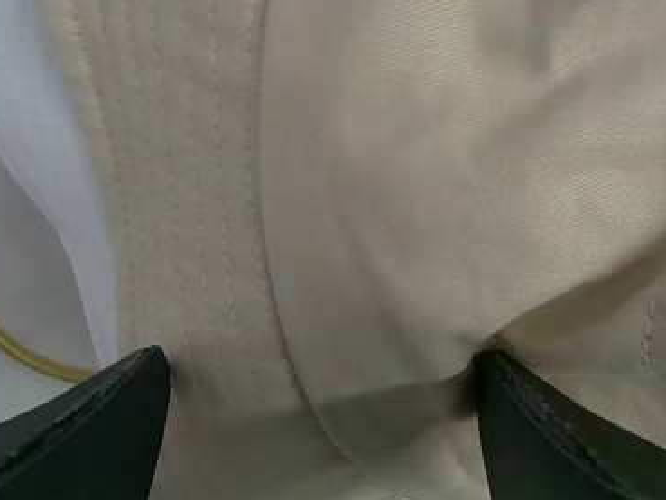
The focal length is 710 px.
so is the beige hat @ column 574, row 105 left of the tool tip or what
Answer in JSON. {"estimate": false}
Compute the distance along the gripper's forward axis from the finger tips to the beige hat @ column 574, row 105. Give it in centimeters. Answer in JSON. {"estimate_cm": 2.0}
